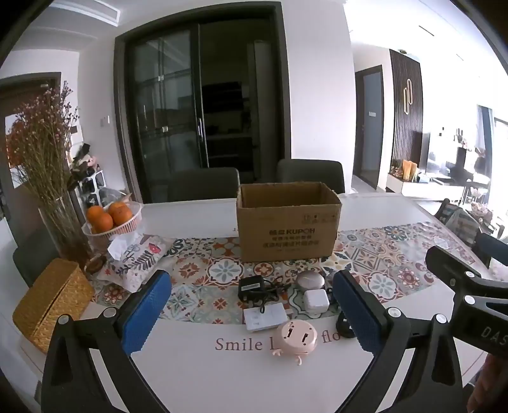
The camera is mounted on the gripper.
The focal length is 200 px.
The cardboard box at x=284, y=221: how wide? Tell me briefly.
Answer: Best guess: 223 mm.
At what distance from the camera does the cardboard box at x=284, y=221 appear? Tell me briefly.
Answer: Its depth is about 402 mm.
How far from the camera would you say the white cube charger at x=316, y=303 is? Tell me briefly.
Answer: Close to 320 mm.
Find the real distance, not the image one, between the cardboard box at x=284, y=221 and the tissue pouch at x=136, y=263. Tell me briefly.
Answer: approx 361 mm
